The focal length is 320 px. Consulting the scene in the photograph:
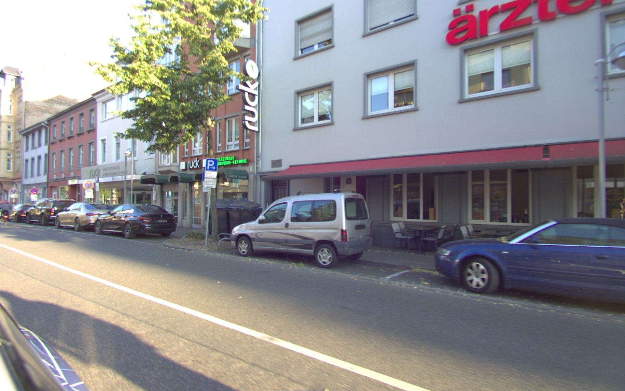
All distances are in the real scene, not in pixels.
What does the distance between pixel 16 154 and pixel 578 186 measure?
55.1 m

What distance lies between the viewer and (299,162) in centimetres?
1393

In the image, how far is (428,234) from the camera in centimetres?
1068

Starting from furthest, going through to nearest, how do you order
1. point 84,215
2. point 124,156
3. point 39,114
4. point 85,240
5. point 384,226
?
point 39,114 > point 124,156 > point 84,215 > point 85,240 > point 384,226

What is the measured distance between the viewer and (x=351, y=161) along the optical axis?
40.4 feet

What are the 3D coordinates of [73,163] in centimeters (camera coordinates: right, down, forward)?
(-2121, -276, 2942)

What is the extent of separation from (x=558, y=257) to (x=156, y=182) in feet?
65.7

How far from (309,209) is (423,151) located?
4.55 metres

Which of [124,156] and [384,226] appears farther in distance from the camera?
[124,156]

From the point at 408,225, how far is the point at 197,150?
12.6m

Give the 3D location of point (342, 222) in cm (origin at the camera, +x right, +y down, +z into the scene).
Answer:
(81, 63, 745)

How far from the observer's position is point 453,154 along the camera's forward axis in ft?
32.4

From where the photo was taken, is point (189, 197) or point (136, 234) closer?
point (136, 234)

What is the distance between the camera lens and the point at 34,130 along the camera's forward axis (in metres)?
35.8

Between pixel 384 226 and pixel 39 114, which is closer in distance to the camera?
pixel 384 226

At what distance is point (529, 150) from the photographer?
337 inches

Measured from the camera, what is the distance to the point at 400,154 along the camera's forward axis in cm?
1130

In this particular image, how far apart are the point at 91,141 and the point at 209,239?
2031 centimetres

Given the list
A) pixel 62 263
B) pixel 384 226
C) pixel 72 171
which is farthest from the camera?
pixel 72 171

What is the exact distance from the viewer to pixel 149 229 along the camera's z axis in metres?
13.1

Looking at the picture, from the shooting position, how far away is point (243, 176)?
50.5 ft

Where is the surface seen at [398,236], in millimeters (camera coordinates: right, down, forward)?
(3150, 1429, 11258)

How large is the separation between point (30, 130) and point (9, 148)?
9570 millimetres
